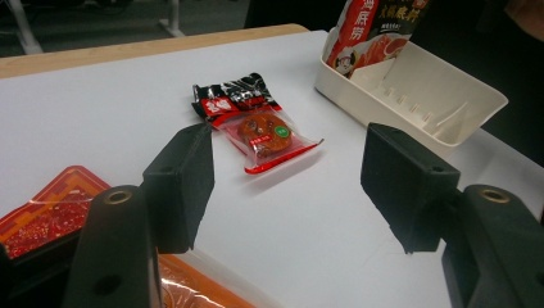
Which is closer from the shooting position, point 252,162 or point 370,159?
point 370,159

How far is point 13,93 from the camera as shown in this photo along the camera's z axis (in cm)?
29.5

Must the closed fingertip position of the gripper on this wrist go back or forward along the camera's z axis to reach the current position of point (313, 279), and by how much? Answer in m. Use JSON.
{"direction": "forward", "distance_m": 0.128}

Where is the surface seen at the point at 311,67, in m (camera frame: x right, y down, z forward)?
(0.071, -0.159, 0.508)

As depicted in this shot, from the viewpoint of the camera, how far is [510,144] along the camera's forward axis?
523 mm

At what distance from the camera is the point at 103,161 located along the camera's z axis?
0.869 feet

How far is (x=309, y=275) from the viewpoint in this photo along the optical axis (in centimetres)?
23.7

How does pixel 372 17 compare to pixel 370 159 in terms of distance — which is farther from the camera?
pixel 372 17

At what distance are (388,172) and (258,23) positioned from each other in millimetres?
1604

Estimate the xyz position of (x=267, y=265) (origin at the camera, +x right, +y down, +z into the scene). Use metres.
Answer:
(-0.004, 0.093, 0.234)

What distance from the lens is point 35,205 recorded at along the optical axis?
0.210 meters

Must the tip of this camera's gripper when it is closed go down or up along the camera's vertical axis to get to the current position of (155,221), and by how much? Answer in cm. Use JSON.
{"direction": "down", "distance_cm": 2.3}

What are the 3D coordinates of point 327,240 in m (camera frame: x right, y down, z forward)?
(0.053, 0.082, 0.265)

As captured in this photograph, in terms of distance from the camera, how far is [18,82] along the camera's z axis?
0.306 meters

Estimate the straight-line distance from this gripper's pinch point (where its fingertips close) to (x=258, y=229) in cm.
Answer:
16.6

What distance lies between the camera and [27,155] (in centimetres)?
24.9

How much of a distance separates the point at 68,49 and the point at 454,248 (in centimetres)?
186.0

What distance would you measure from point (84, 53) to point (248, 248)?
1.215ft

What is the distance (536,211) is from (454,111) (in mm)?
171

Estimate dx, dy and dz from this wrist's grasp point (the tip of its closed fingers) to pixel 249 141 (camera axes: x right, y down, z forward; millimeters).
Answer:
(-29, -9, 194)

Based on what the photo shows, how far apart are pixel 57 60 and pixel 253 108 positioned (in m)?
0.269

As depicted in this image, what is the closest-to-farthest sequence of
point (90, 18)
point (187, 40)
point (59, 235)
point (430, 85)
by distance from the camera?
point (59, 235), point (430, 85), point (187, 40), point (90, 18)

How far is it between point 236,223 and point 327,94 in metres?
0.263

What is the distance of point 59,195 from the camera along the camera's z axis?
21.8 cm

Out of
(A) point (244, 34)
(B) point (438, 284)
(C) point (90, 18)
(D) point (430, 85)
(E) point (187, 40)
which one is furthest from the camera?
(C) point (90, 18)

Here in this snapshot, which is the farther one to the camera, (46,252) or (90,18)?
(90,18)

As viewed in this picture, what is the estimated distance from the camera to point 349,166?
34.5cm
